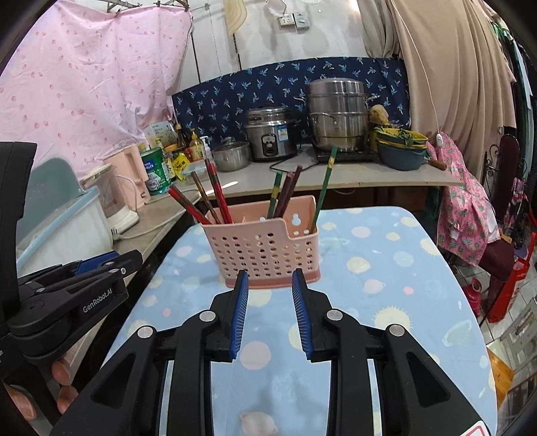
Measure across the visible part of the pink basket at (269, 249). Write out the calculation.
Actual size ≈ 17.9 cm
Opposite edges: (213, 251), (318, 238)
Size in the image = √((318 − 213)² + (251 − 238)²) = 106 px
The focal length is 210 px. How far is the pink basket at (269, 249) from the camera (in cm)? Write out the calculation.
Depth = focal length × actual size / size in the image = 210 × 17.9 / 106 = 35.5 cm
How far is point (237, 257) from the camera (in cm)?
34.8
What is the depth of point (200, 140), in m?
1.06
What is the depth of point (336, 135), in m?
0.77
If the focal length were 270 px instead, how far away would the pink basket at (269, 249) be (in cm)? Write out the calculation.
Depth = focal length × actual size / size in the image = 270 × 17.9 / 106 = 45.6 cm
